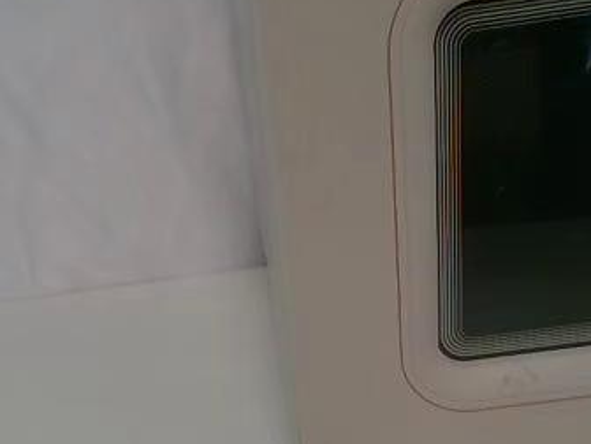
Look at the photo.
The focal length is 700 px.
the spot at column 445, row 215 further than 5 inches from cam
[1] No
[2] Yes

2

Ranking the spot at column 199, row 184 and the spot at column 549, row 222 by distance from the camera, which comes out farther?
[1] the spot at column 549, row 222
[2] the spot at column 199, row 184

2

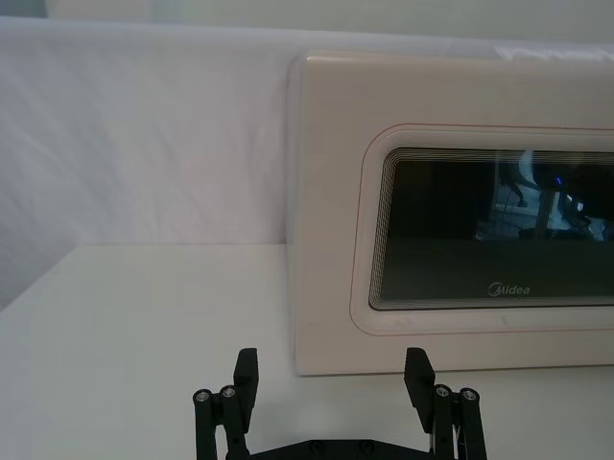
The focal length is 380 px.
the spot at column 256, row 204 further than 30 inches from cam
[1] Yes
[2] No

2

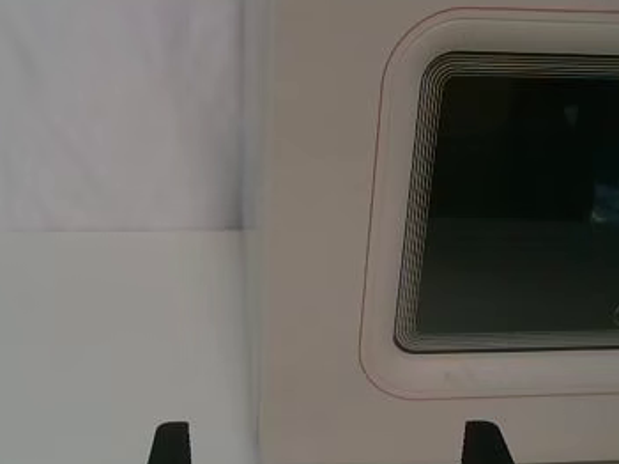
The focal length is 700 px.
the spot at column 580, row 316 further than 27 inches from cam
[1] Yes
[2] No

2

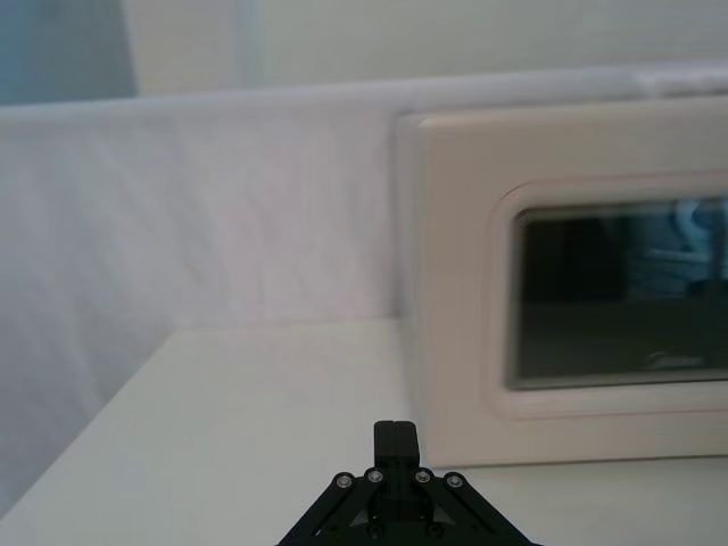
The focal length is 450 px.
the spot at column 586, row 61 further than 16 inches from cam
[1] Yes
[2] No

1

